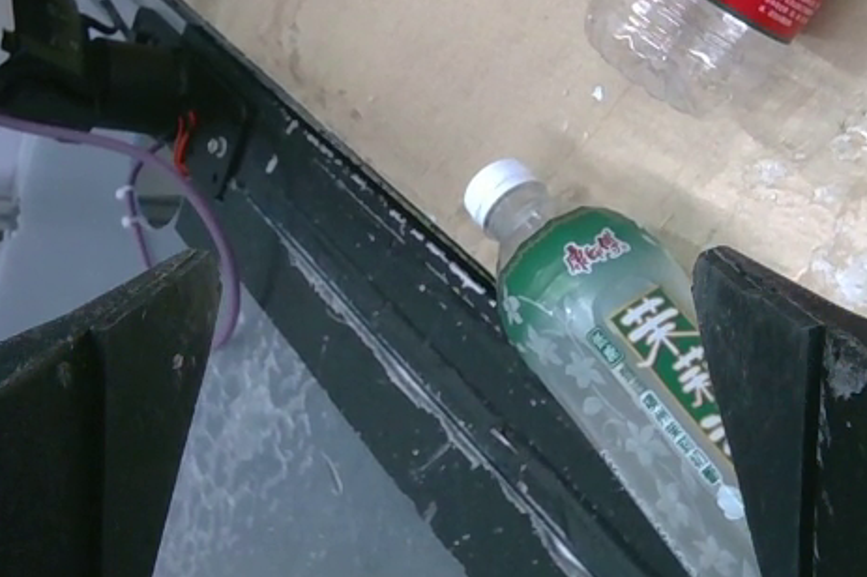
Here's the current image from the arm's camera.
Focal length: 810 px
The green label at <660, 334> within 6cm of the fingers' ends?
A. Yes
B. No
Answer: B
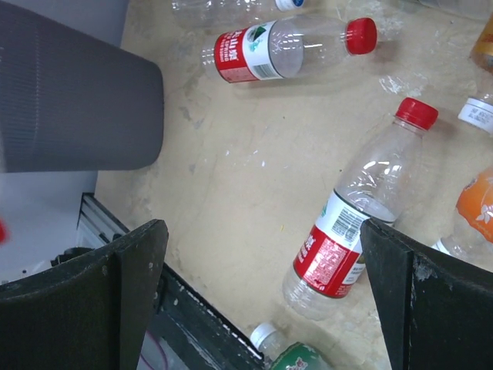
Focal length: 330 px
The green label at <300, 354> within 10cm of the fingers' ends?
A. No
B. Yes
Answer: A
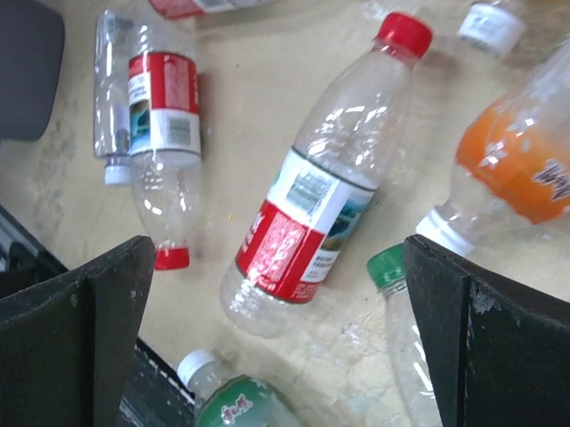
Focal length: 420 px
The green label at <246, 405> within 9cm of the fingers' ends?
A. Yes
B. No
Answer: B
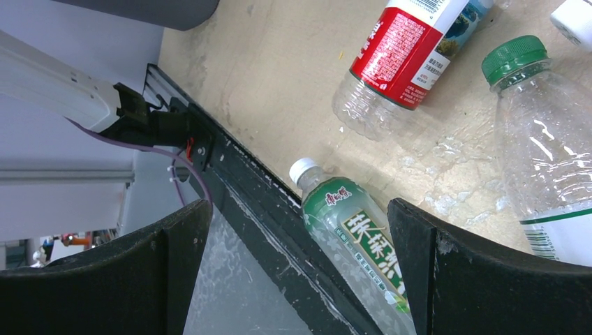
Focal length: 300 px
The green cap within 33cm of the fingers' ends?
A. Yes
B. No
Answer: A
